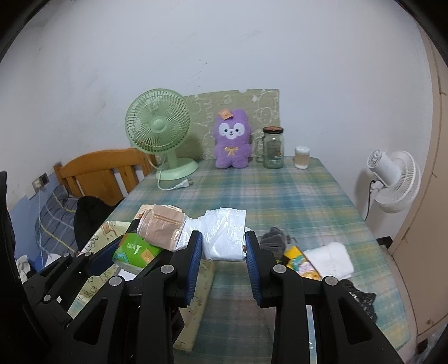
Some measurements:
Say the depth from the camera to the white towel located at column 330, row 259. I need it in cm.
About 23.0 cm
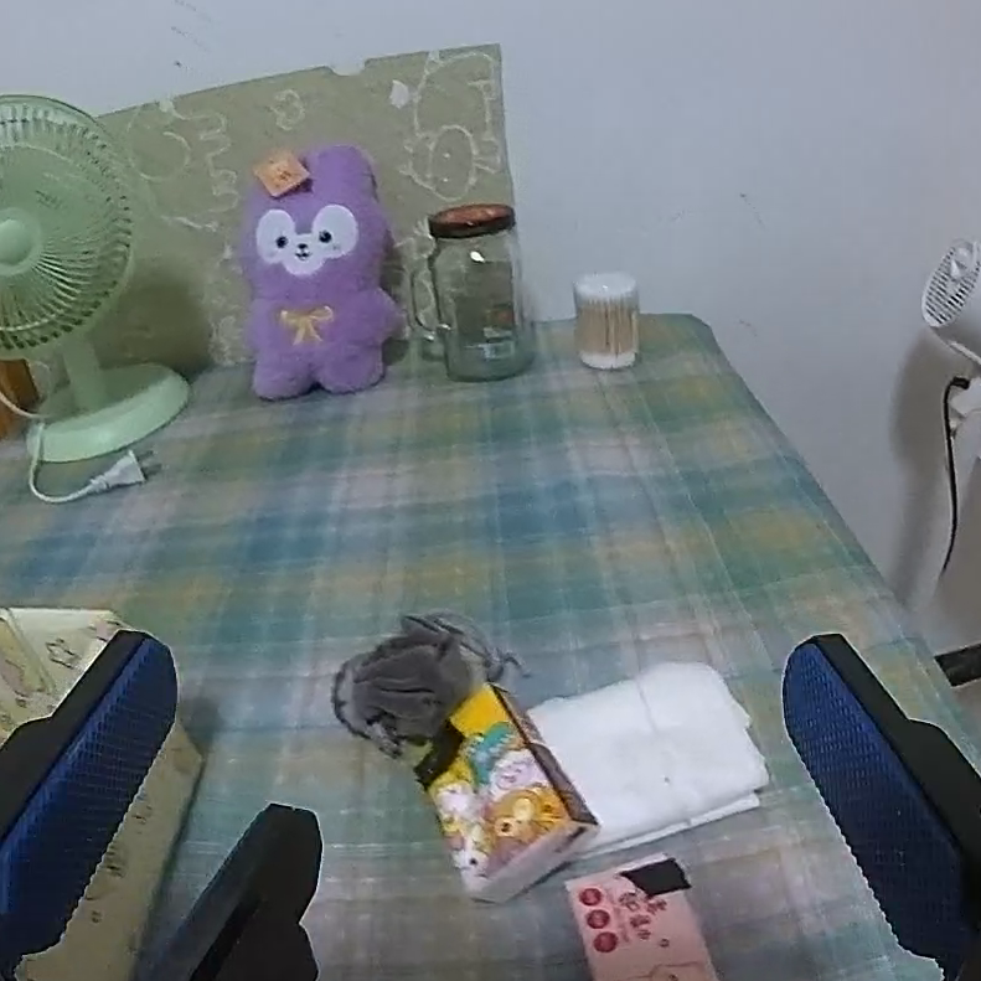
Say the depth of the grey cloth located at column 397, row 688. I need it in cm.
About 29.8 cm
